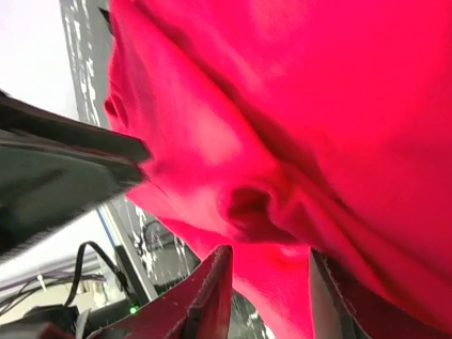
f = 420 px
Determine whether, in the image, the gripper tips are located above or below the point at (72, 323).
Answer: above
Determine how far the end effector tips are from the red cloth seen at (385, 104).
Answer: 69 mm
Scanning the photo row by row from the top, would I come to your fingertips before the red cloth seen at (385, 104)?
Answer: no
